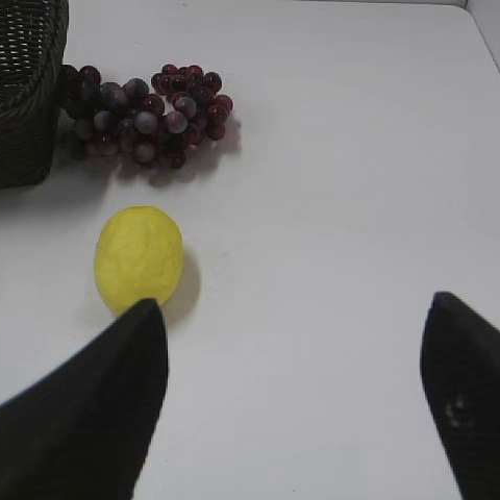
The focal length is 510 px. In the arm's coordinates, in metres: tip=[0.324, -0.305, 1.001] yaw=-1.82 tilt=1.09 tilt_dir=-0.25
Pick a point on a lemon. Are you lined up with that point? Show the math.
Lemon: at (140, 259)
Spot straight below the gripper: below the picture
Gap right in the picture ≈ -0.101 m
Gap up in the picture ≈ 0.147 m
Picture right, in the arm's axes = (cos(yaw), sin(yaw)) = (cos(-1.82), sin(-1.82)) = (-0.247, -0.969)
Picture up, in the arm's axes = (-sin(yaw), cos(yaw)) = (0.969, -0.247)
Move = gap right · picture right + gap up · picture up = -0.101 · (-0.247, -0.969) + 0.147 · (0.969, -0.247) = (0.167, 0.062) m
Target = tip + move = (0.324, -0.305) + (0.167, 0.062) = (0.491, -0.243) m
Length of the move = √(0.167² + 0.062²) = 0.178 m
Lined up (within 0.02 m)? 0.178 ≥ 0.02, so no
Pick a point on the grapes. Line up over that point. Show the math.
Grapes: at (146, 116)
Spot straight below the gripper: below the picture
Gap right in the picture ≈ -0.119 m
Gap up in the picture ≈ 0.286 m
Picture right, in the arm's axes = (cos(yaw), sin(yaw)) = (cos(-1.82), sin(-1.82)) = (-0.247, -0.969)
Picture up, in the arm's axes = (-sin(yaw), cos(yaw)) = (0.969, -0.247)
Move = gap right · picture right + gap up · picture up = -0.119 · (-0.247, -0.969) + 0.286 · (0.969, -0.247) = (0.307, 0.045) m
Target = tip + move = (0.324, -0.305) + (0.307, 0.045) = (0.631, -0.260) m
Length of the move = √(0.307² + 0.045²) = 0.310 m
Lined up before moving (within 0.02 m)? 0.310 ≥ 0.02, so no
